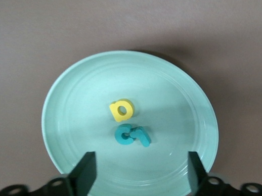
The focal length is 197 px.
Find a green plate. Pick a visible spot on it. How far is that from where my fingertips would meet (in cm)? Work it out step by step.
Where the fingertips would meet: pixel (142, 158), depth ≈ 16.4 cm
Green plate: pixel (71, 93), depth ≈ 22.2 cm
Forward = object depth - fingertip depth = 22.2 - 16.4 = 5.8 cm
Right of the fingertips ≈ -8.4 cm
Down from the fingertips ≈ -5.2 cm
Distance = sqrt(forward^2 + right^2 + down^2) = sqrt(5.8^2 + (-8.4)^2 + (-5.2)^2) = 11.5 cm
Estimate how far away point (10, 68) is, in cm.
23.3
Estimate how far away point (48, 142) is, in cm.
22.8
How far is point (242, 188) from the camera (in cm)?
10.2
